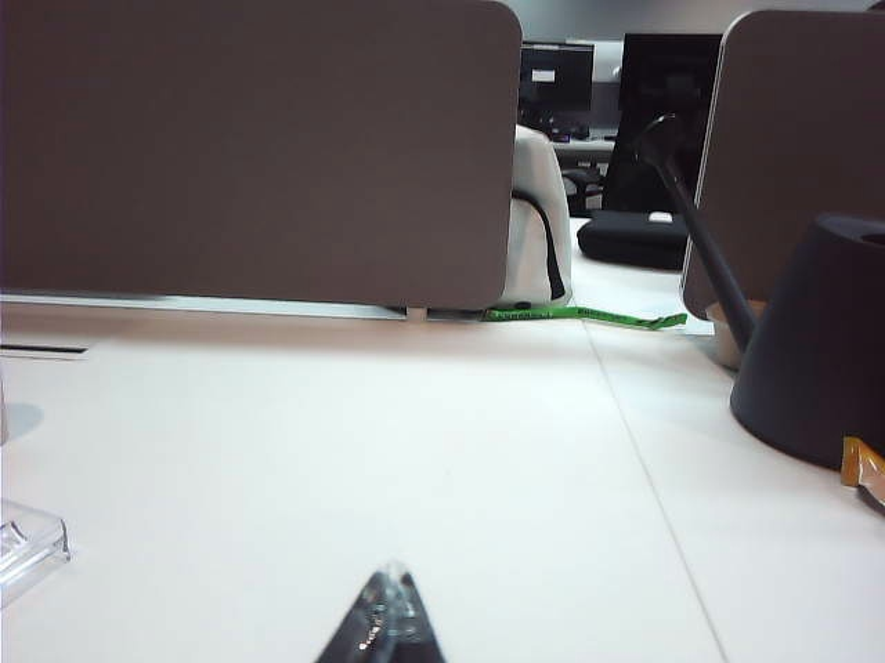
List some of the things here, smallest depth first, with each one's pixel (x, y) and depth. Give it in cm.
1. clear plastic case: [33, 543]; 36.6 cm
2. black watering can: [811, 376]; 47.3 cm
3. gray desk divider: [795, 134]; 63.6 cm
4. beige cup: [728, 354]; 64.7 cm
5. gray desk divider: [345, 151]; 66.7 cm
6. white backpack: [538, 272]; 76.8 cm
7. green lanyard: [551, 312]; 77.2 cm
8. black pouch: [610, 236]; 102.7 cm
9. black office chair: [636, 223]; 107.9 cm
10. black computer monitor: [671, 71]; 266.5 cm
11. black computer monitor: [555, 97]; 355.7 cm

